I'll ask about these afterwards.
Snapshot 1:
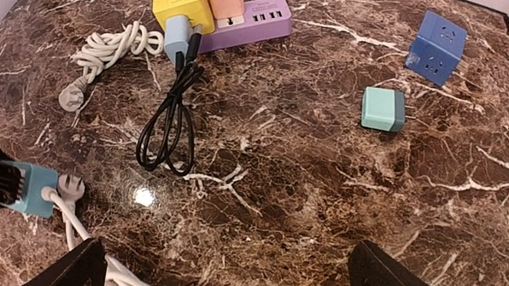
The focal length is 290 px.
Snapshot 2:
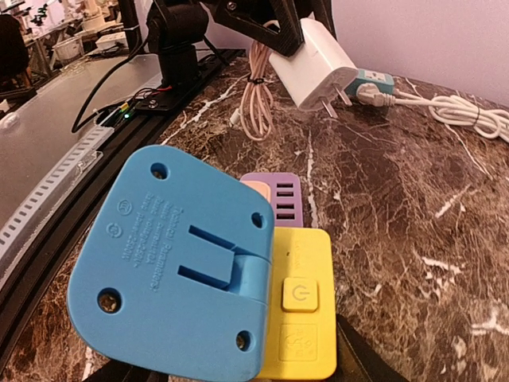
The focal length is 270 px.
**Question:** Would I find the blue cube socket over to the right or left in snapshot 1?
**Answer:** right

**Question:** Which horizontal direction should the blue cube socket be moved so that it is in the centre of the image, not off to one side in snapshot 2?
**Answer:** right

